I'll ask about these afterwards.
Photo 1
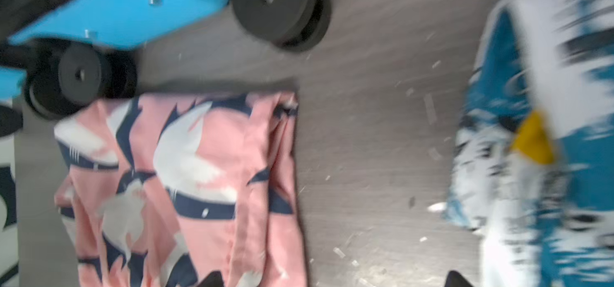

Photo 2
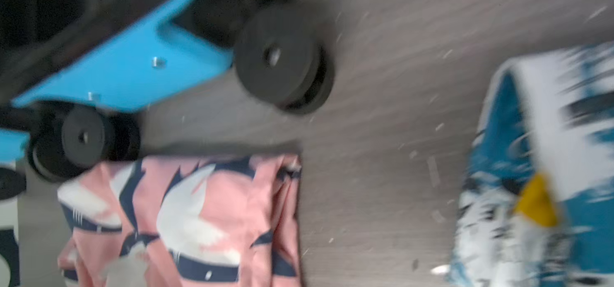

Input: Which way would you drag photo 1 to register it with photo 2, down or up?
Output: down
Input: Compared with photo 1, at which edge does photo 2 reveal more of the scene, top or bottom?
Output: top
